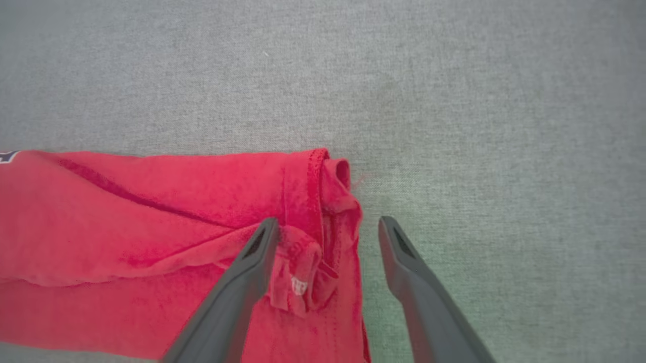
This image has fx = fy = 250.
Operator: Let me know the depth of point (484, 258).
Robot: 12.3 centimeters
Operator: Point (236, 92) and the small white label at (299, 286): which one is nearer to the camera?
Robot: the small white label at (299, 286)
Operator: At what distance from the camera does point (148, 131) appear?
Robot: 16.3 centimeters
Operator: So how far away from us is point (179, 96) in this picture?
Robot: 16.5 centimeters
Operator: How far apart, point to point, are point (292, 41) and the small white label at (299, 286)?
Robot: 14.9 centimeters
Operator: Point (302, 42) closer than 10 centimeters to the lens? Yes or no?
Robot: no
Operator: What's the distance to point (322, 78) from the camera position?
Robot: 15.4 centimeters
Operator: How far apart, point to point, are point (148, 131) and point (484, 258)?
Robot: 21.3 centimeters
